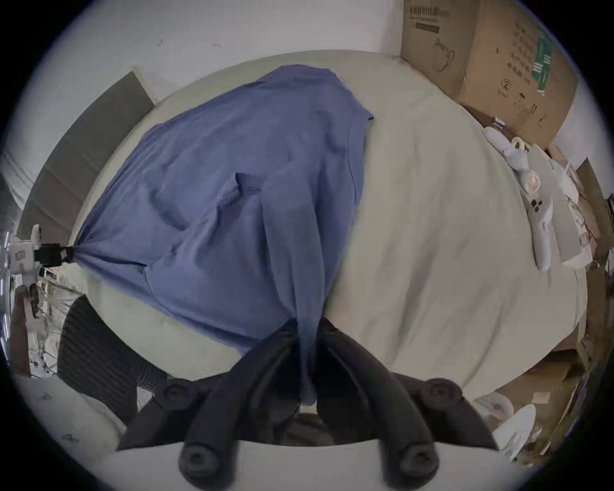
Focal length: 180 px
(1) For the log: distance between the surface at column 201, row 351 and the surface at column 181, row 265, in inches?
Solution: Approximately 3.6 inches.
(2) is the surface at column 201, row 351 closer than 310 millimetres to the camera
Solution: yep
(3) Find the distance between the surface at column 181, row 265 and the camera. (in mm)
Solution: It's roughly 156 millimetres from the lens.
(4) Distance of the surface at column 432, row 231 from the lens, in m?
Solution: 0.153 metres.
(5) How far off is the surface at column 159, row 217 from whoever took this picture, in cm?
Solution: 18.7 centimetres, roughly.
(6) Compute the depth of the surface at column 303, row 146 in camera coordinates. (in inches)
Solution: Looks like 7.6 inches.
